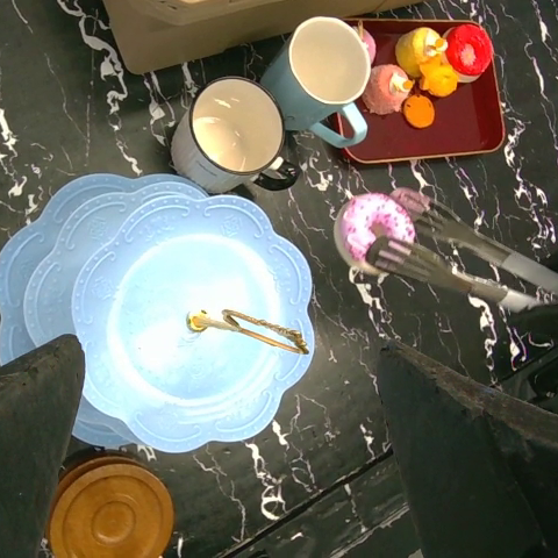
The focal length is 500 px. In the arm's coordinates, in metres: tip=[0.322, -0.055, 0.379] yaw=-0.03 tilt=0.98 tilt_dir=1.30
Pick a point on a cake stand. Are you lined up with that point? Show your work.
Cake stand: at (147, 302)
Where the gripper would land if lowered vertically: (141, 327)
Offset right in the picture ~ 0.003 m
Offset up in the picture ~ 0.014 m
Picture right, in the arm's axes = (cos(yaw), sin(yaw)) = (cos(-0.03), sin(-0.03)) = (1.000, -0.030)
Picture up, in the arm's axes = (-sin(yaw), cos(yaw)) = (0.030, 1.000)
Move = offset right * picture right + offset up * picture up = 0.003 * (1.000, -0.030) + 0.014 * (0.030, 1.000) = (0.003, 0.014) m
Goal = tip + move = (0.322, -0.055) + (0.003, 0.014) = (0.325, -0.041) m
Distance to move = sqrt(0.003**2 + 0.014**2) = 0.014 m
Lined up (within 0.02 m)? 0.014 < 0.02, so yes
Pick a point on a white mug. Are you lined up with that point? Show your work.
White mug: at (235, 128)
Where the gripper would land if lowered vertically: (141, 327)
Offset right in the picture ~ 0.097 m
Offset up in the picture ~ 0.170 m
Picture right, in the arm's axes = (cos(yaw), sin(yaw)) = (cos(-0.03), sin(-0.03)) = (1.000, -0.030)
Picture up, in the arm's axes = (-sin(yaw), cos(yaw)) = (0.030, 1.000)
Move = offset right * picture right + offset up * picture up = 0.097 * (1.000, -0.030) + 0.170 * (0.030, 1.000) = (0.102, 0.167) m
Goal = tip + move = (0.322, -0.055) + (0.102, 0.167) = (0.424, 0.112) m
Distance to move = sqrt(0.102**2 + 0.167**2) = 0.196 m
Lined up (within 0.02 m)? 0.196 >= 0.02, so no
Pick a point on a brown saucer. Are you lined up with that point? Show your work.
Brown saucer: at (111, 512)
Where the gripper would land if lowered vertically: (141, 327)
Offset right in the picture ~ 0.004 m
Offset up in the picture ~ -0.173 m
Picture right, in the arm's axes = (cos(yaw), sin(yaw)) = (cos(-0.03), sin(-0.03)) = (1.000, -0.030)
Picture up, in the arm's axes = (-sin(yaw), cos(yaw)) = (0.030, 1.000)
Move = offset right * picture right + offset up * picture up = 0.004 * (1.000, -0.030) + (-0.173) * (0.030, 1.000) = (-0.001, -0.173) m
Goal = tip + move = (0.322, -0.055) + (-0.001, -0.173) = (0.321, -0.228) m
Distance to move = sqrt((-0.001)**2 + (-0.173)**2) = 0.173 m
Lined up (within 0.02 m)? 0.173 >= 0.02, so no
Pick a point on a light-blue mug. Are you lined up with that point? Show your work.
Light-blue mug: at (324, 70)
Where the gripper would land if lowered vertically: (141, 327)
Offset right in the picture ~ 0.178 m
Offset up in the picture ~ 0.229 m
Picture right, in the arm's axes = (cos(yaw), sin(yaw)) = (cos(-0.03), sin(-0.03)) = (1.000, -0.030)
Picture up, in the arm's axes = (-sin(yaw), cos(yaw)) = (0.030, 1.000)
Move = offset right * picture right + offset up * picture up = 0.178 * (1.000, -0.030) + 0.229 * (0.030, 1.000) = (0.185, 0.224) m
Goal = tip + move = (0.322, -0.055) + (0.185, 0.224) = (0.507, 0.169) m
Distance to move = sqrt(0.185**2 + 0.224**2) = 0.291 m
Lined up (within 0.02 m)? 0.291 >= 0.02, so no
